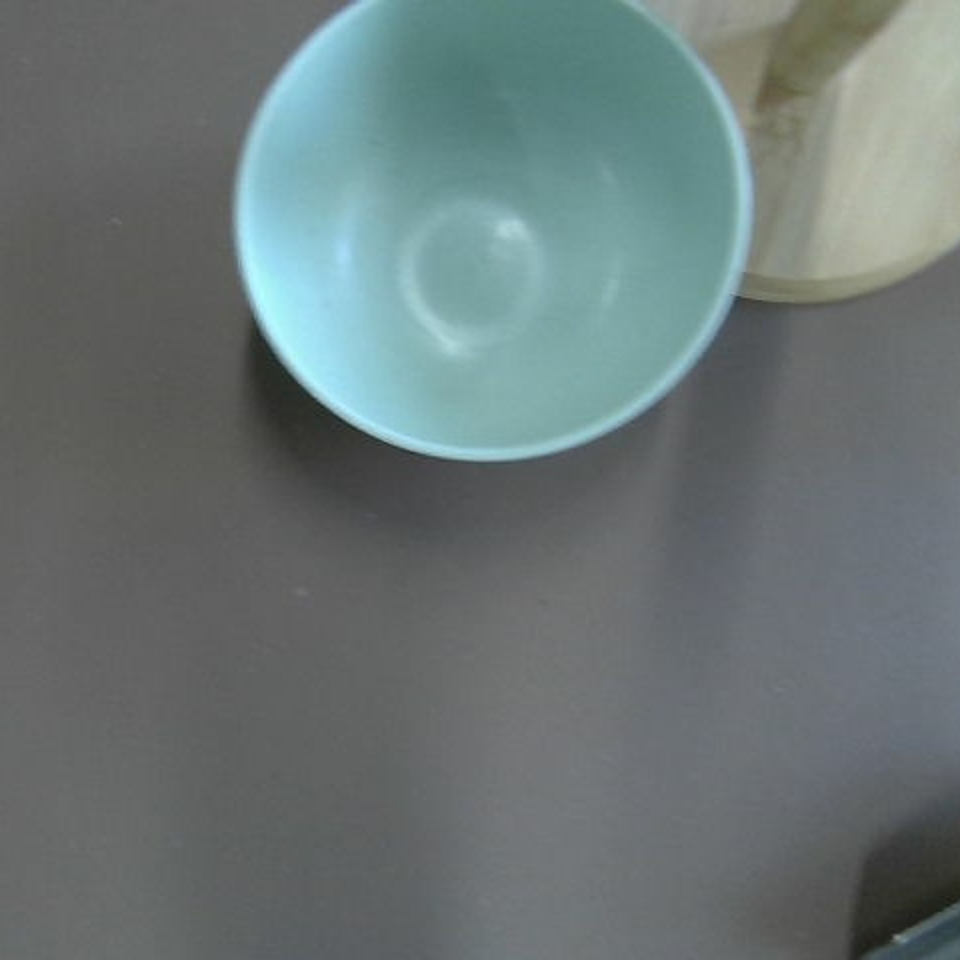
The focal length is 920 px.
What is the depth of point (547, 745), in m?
0.295
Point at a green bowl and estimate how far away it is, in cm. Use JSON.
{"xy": [493, 219], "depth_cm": 29.5}
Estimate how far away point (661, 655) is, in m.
0.294
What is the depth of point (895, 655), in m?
0.290
